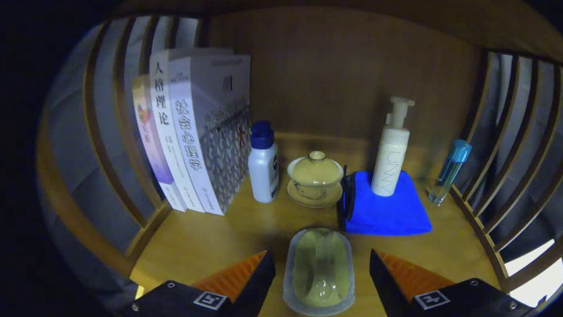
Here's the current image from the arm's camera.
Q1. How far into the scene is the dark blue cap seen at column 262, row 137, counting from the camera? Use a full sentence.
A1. From the lens, the dark blue cap seen at column 262, row 137 is about 24.7 cm away.

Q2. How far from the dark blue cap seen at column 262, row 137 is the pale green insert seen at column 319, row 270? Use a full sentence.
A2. The straight-line distance between the pale green insert seen at column 319, row 270 and the dark blue cap seen at column 262, row 137 is 18.4 cm.

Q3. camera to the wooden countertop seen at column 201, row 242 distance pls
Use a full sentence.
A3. The wooden countertop seen at column 201, row 242 appears at a camera distance of 23.3 cm.

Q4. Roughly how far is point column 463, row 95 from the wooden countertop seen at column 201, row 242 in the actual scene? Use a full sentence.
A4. Measured point to point, point column 463, row 95 and the wooden countertop seen at column 201, row 242 are 51.3 cm apart.

